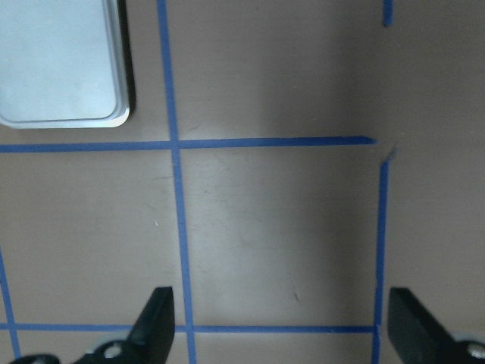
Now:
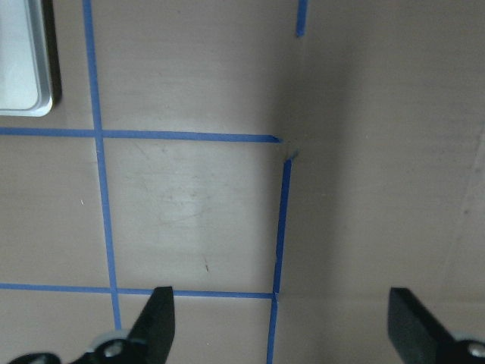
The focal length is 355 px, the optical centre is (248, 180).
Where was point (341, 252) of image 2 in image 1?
[454, 270]
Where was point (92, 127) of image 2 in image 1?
[168, 138]
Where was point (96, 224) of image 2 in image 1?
[170, 249]
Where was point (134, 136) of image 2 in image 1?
[213, 145]
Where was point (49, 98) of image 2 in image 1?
[126, 105]
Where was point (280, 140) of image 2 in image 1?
[373, 141]
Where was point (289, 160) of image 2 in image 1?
[385, 162]
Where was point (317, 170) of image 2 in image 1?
[420, 171]
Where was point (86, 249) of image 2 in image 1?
[158, 279]
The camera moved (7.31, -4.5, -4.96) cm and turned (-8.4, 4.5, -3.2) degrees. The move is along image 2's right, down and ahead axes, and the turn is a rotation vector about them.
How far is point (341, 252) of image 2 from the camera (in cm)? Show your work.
Match in image 1: (454, 270)
Lens distortion: small
With the camera's turn undone = (454, 270) rotated by (8.4, -4.5, 3.2) degrees = (410, 224)
Shift in x = 410 - 341 = 69 px
Pixels from centre = 410 - 248 = 162 px
Depth = (focal length * move right - pixels from centre * move ahead) / shift = (355 * 7.31 - 162 * (-4.96)) / 69 = (2595.05 - (-803.52)) / 69 = 3398.57 / 69 = 49.3 cm
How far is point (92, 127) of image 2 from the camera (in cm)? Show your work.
Match in image 1: (168, 138)
Lens distortion: small
With the camera's turn undone = (168, 138) rotated by (8.4, -4.5, 3.2) degrees = (139, 77)
Shift in y = 77 - 127 = -50 px
Pixels from centre = 77 - 180 = -103 px
Depth = (focal length * move down - pixels from centre * move ahead) / shift = (355 * (-4.5) - (-103) * (-4.96)) / (-50) = (-1597.5 - 510.88) / (-50) = -2108.38 / (-50) = 42.2 cm
